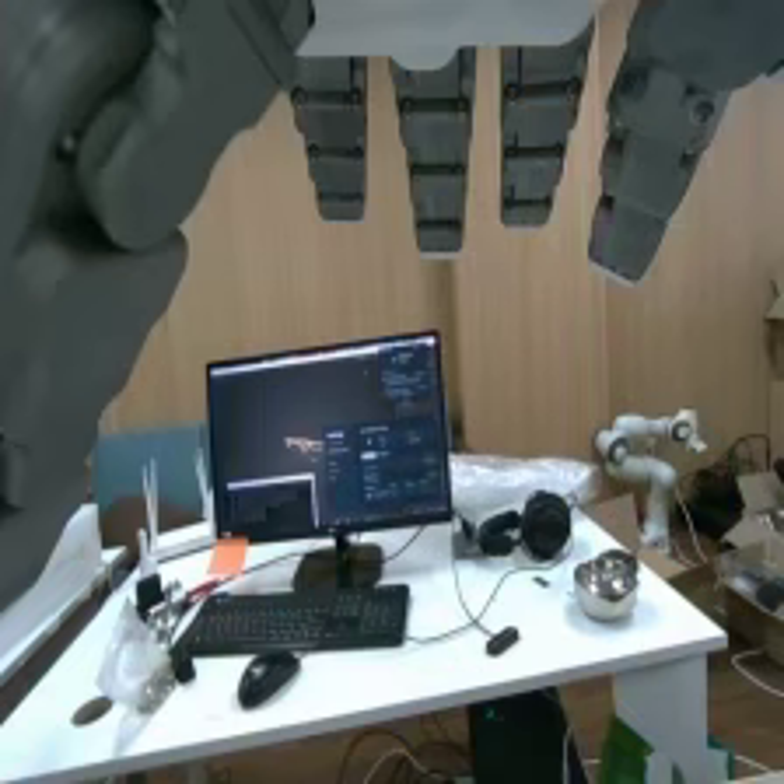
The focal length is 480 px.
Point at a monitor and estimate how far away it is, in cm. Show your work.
Position in the image: (337, 442)
Opposite edges: (210, 456), (447, 435)
Apparent size = sqrt((447 - 210)^2 + (456 - 435)^2) = 238 px
True size: about 54.9 cm
Distance = focal length * true size / apparent size = 480 * 54.9 / 238 = 110.7 cm
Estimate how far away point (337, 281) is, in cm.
277.2
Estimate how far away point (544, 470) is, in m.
1.226
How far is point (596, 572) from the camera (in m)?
0.904
